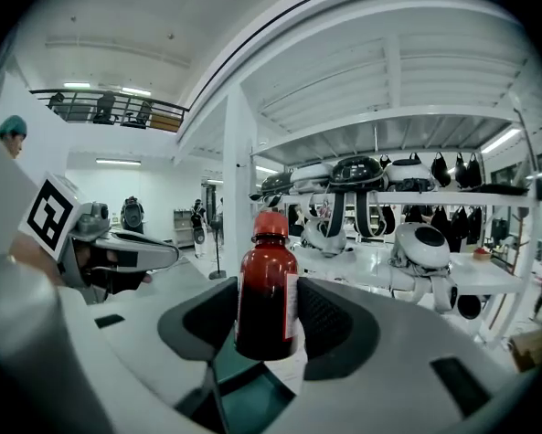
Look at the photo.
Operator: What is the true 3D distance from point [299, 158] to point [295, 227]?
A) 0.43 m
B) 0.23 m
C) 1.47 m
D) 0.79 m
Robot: D
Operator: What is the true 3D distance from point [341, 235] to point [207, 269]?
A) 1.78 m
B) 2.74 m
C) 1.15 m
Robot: B
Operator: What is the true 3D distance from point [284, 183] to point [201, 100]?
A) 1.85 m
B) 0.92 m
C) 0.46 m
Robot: A
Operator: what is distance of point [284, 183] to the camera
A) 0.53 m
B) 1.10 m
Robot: B
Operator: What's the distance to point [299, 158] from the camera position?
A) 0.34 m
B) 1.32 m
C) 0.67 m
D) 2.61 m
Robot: B
